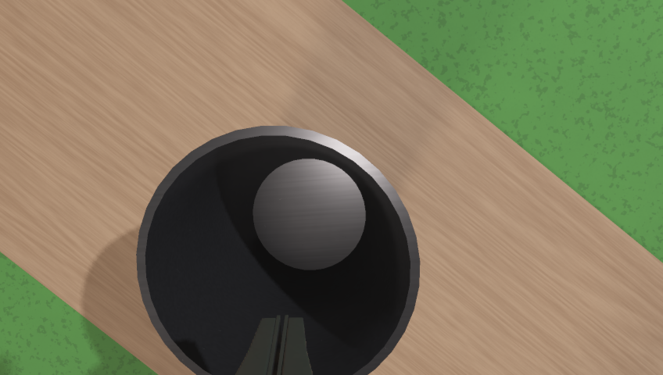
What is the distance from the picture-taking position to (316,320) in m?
0.197

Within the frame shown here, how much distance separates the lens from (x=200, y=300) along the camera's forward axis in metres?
0.179

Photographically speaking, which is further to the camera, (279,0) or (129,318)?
(129,318)

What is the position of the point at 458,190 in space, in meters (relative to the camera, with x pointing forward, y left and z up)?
(0.239, -0.064, -0.001)

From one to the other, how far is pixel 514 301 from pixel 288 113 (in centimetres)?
15.2

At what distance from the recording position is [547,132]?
0.765 feet

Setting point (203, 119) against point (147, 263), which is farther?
point (203, 119)

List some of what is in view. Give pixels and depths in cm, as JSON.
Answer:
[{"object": "cup", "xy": [277, 251], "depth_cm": 24.6}]

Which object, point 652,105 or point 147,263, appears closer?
point 147,263

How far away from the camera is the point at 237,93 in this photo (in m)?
0.240

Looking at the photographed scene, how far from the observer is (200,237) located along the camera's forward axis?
189 mm

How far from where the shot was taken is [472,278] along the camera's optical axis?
24.5 cm

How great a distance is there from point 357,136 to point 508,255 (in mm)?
98

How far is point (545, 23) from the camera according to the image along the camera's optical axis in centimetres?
22.7

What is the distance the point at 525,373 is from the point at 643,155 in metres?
0.126

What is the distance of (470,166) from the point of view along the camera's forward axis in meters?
0.237

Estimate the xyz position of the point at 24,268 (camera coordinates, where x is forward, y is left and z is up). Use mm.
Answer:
(261, 170, -45)
